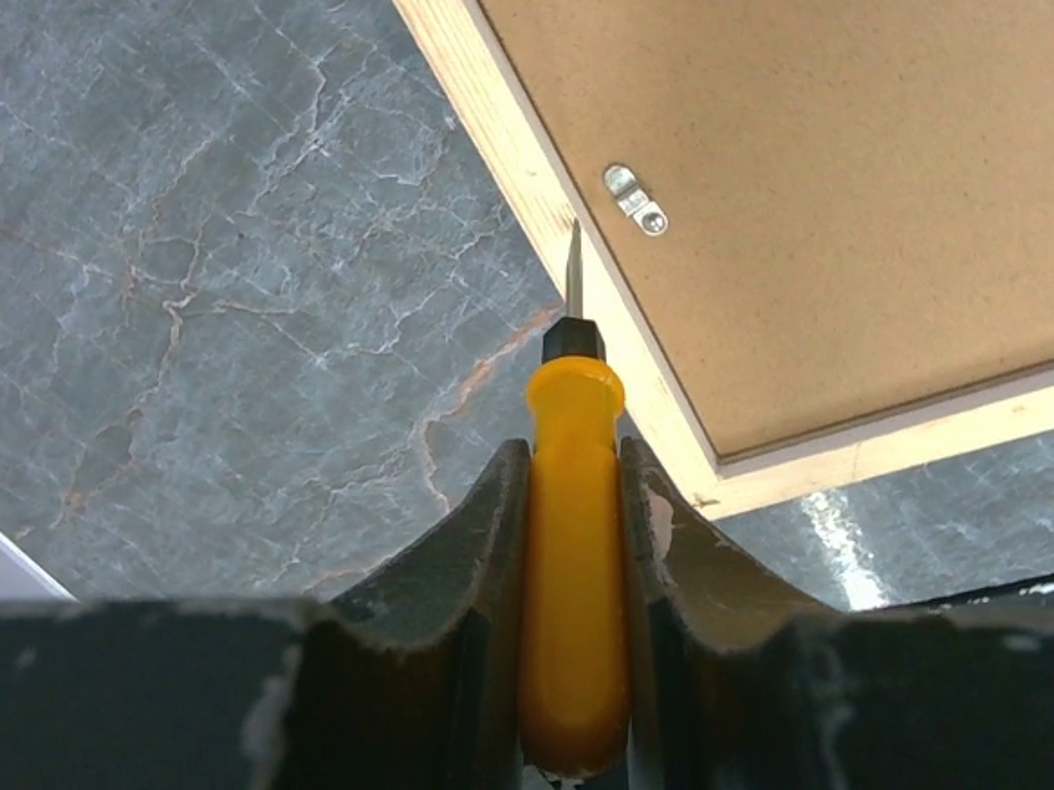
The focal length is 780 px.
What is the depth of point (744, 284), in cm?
22.0
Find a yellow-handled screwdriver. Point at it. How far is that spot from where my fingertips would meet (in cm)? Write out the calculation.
Where the fingertips would meet: pixel (576, 457), depth ≈ 14.9 cm
Yellow-handled screwdriver: pixel (576, 698), depth ≈ 9.2 cm
Ahead = object depth - fingertip depth = 9.2 - 14.9 = -5.7 cm
Right of the fingertips ≈ 0.1 cm
Down from the fingertips ≈ 2.2 cm
Total distance = √(ahead² + right² + down²) = √((-5.7)² + 0.1² + 2.2²) = 6.1 cm
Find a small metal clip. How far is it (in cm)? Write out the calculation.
Pixel: (639, 208)
Edges: (608, 166), (660, 233)
Apparent span = √((660 - 608)² + (233 - 166)²) = 85 px
Physical span ≈ 2.3 cm
Distance = focal length · physical span / apparent span = 780 · 2.3 / 85 = 21.1 cm
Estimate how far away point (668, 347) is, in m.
0.23
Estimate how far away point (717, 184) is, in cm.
20.6
